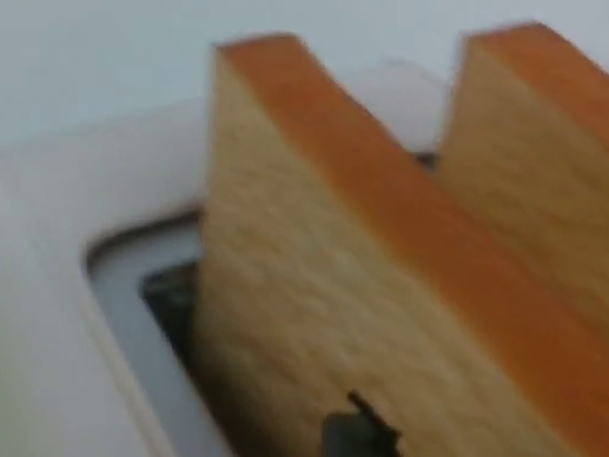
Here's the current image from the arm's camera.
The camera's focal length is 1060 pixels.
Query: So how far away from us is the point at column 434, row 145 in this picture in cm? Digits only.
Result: 24.6
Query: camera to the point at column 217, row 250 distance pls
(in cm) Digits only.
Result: 18.5
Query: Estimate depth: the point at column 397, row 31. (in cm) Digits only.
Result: 50.2
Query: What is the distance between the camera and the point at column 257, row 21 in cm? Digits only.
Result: 45.7
